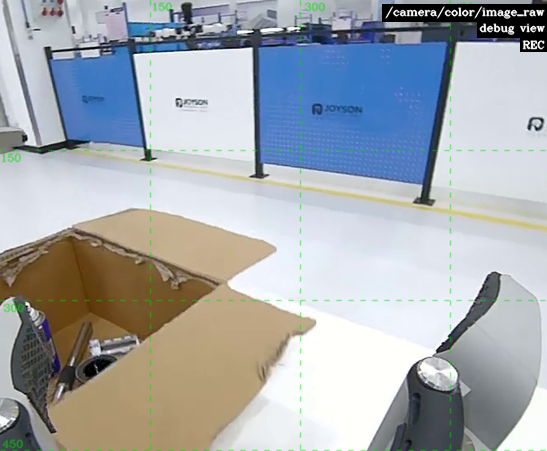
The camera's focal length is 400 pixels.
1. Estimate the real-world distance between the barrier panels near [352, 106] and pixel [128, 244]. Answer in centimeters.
roughly 277 cm
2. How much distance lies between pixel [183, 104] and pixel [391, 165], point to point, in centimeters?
roughly 201 cm
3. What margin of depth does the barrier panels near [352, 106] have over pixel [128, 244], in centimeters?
roughly 251 cm
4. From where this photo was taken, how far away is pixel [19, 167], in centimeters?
roughly 391 cm
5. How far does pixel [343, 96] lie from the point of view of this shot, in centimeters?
roughly 306 cm
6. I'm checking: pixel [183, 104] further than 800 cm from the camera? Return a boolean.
false
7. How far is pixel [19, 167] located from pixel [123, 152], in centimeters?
roughly 102 cm
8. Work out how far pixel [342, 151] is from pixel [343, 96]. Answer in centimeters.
roughly 41 cm
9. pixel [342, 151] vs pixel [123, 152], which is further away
pixel [123, 152]
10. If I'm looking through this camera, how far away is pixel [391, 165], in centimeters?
roughly 307 cm
